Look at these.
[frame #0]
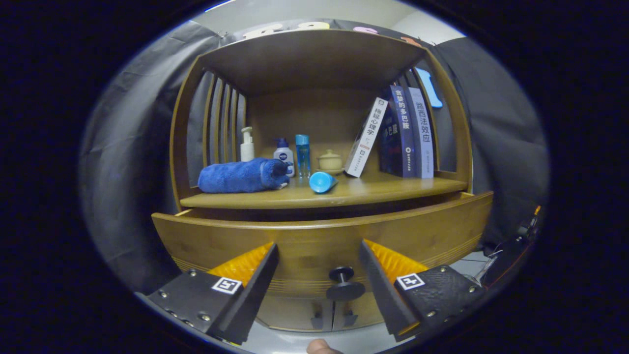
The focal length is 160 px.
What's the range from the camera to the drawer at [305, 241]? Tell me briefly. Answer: Roughly 0.149 m.
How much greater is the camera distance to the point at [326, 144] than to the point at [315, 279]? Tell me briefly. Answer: 0.397 m.
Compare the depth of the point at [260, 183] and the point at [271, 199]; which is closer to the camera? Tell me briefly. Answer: The point at [271, 199].
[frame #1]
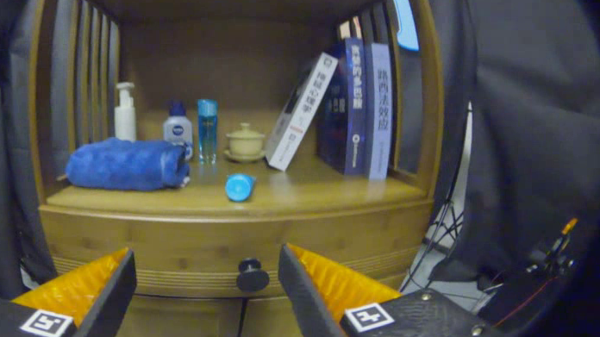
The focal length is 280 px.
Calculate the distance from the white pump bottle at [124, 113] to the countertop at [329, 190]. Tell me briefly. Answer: About 0.430 m apart.
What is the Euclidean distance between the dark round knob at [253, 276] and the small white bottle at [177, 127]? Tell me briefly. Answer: Approximately 0.414 m.
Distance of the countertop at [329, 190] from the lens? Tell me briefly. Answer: 0.423 m.
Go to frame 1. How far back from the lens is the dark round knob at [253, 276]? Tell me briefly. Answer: Looks like 0.300 m.
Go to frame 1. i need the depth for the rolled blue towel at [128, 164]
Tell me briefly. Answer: Estimated at 0.331 m.
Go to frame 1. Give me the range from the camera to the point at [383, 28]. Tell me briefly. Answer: I'd estimate 0.479 m.
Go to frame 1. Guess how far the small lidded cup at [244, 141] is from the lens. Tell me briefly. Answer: I'd estimate 0.571 m.
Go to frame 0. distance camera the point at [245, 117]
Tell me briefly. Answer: Estimated at 0.516 m.
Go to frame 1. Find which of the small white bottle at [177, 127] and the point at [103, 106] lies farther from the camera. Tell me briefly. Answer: Probably the small white bottle at [177, 127].
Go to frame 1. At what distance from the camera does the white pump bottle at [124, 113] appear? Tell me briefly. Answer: It's roughly 0.478 m from the lens.
